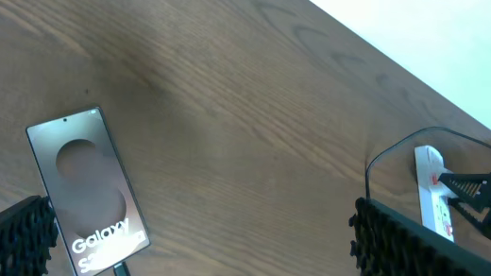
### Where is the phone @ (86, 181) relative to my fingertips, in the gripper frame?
Left 128 mm; down 136 mm; forward 179 mm.

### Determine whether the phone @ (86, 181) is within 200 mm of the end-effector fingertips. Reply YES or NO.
NO.

